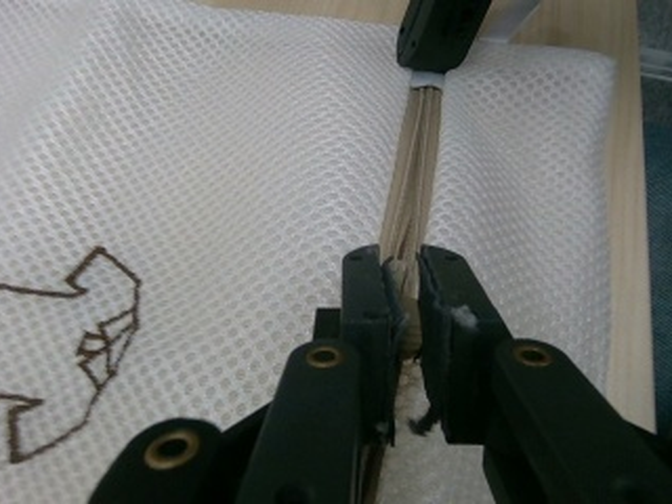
**Question:** Looking at this photo, what's the depth of pixel <53, 286>?
A) 13 inches
B) 1 inch
C) 6 inches
D) 3 inches
**Answer:** C

**Question:** does the camera sit more than 10 inches from pixel <383, 208>
A) Yes
B) No
**Answer:** B

**Question:** Estimate the distance from the camera to pixel <488, 78>.
A) 10 inches
B) 3 inches
C) 5 inches
D) 7 inches
**Answer:** D

**Question:** Tell me whether pixel <301, 120> is closer to the camera than pixel <229, 274>.
A) Yes
B) No
**Answer:** B

